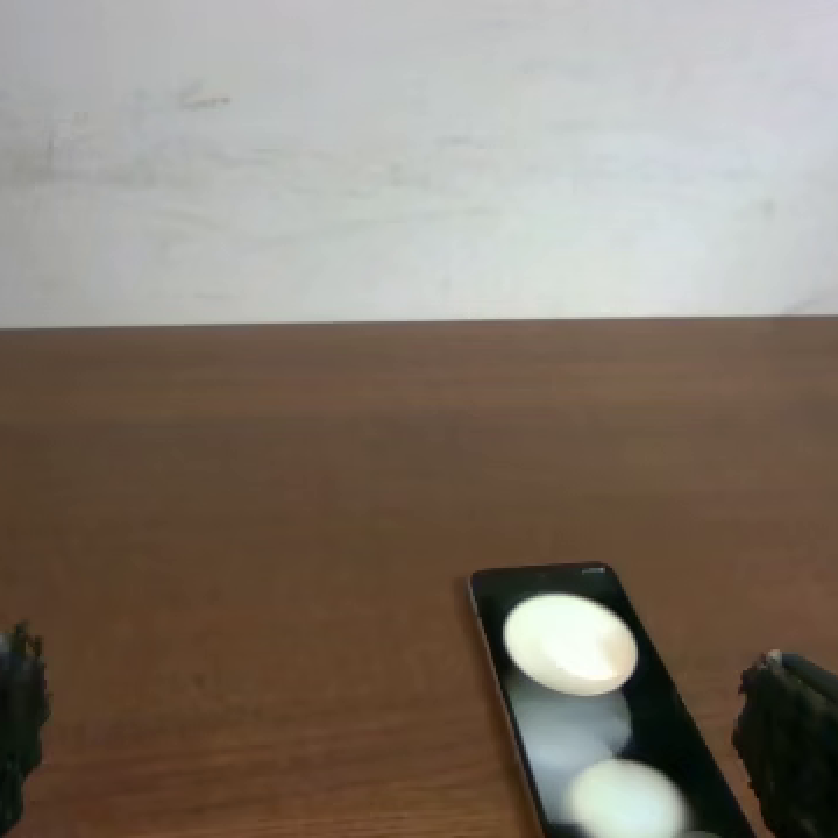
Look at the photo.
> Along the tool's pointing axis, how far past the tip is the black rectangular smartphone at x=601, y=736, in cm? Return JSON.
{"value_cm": 13.3}
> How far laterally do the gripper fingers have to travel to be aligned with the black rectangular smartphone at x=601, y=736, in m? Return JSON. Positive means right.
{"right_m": 0.074}
